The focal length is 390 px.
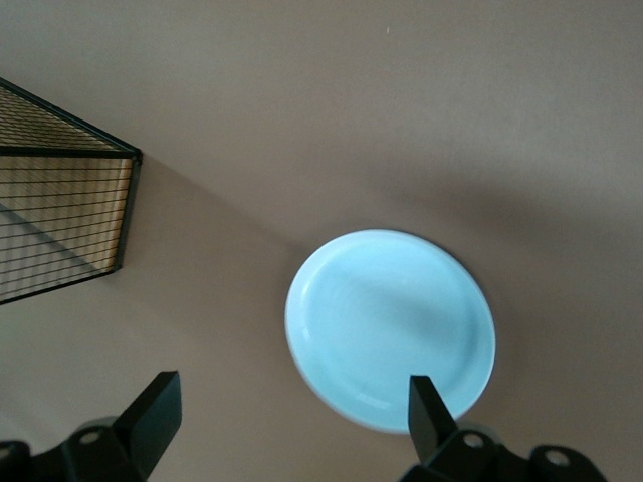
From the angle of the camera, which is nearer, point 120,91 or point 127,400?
point 120,91

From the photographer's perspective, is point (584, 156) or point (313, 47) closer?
point (584, 156)

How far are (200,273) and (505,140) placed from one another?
1.068 feet

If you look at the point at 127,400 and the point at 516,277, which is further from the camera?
the point at 127,400

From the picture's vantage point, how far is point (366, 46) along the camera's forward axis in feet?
1.029

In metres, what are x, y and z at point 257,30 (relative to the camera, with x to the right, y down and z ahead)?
(-0.060, -0.192, 0.349)

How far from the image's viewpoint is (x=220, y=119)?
0.382 metres

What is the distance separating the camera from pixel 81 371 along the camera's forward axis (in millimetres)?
553

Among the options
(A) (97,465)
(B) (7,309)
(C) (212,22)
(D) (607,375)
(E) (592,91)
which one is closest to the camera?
(A) (97,465)

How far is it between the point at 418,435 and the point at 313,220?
248 mm

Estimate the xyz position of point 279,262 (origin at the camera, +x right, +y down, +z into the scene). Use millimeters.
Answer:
(-44, 20, 385)

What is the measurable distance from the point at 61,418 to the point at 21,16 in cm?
56.4

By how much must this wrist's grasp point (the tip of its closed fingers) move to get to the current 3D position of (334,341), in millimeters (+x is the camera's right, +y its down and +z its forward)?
(20, 35, 208)

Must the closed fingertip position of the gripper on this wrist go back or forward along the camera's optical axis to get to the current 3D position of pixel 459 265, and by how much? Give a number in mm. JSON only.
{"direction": "forward", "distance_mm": 143}

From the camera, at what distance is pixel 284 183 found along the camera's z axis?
0.366 meters

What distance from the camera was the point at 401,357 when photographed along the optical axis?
34.8 centimetres

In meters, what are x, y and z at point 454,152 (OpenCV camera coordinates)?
(0.101, -0.070, 0.301)

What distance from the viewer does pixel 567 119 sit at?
0.268m

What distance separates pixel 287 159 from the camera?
14.19 inches

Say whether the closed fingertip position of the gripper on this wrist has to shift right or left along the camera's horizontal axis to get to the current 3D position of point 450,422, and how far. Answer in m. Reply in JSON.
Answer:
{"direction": "right", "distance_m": 0.049}

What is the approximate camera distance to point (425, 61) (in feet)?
0.977

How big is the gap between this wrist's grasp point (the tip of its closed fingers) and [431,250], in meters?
0.187

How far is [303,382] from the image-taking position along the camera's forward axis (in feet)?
1.312

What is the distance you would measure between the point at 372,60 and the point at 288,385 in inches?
12.66

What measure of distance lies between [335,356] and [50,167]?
0.325m

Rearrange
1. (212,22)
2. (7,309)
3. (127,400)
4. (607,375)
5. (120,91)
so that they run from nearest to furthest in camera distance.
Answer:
(607,375) → (212,22) → (120,91) → (127,400) → (7,309)

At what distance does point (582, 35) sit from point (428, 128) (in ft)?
0.370
